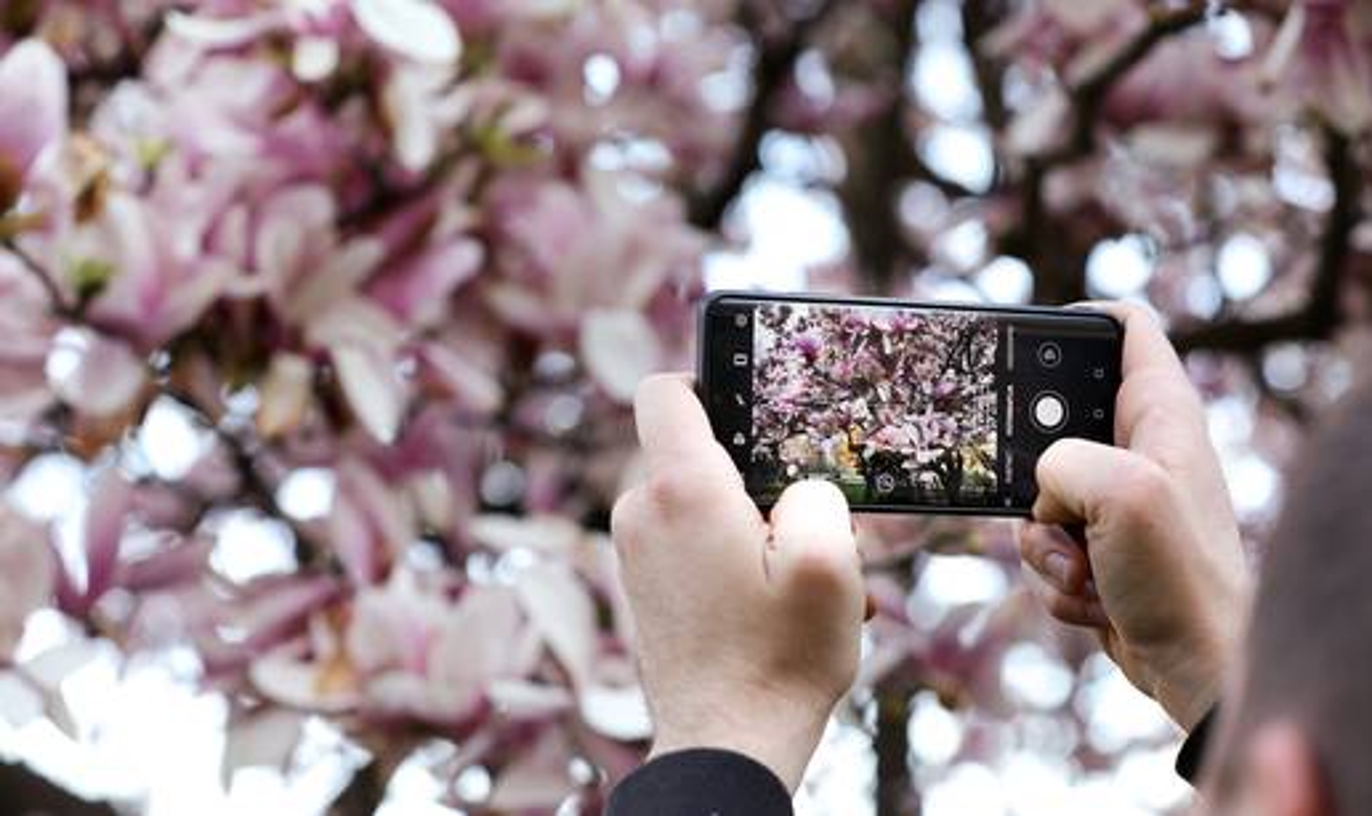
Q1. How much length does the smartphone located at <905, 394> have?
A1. close to 0.15 m

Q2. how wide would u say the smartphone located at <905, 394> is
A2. I'd estimate 0.08 m.

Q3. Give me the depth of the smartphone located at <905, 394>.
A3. Maybe 1.29 m.

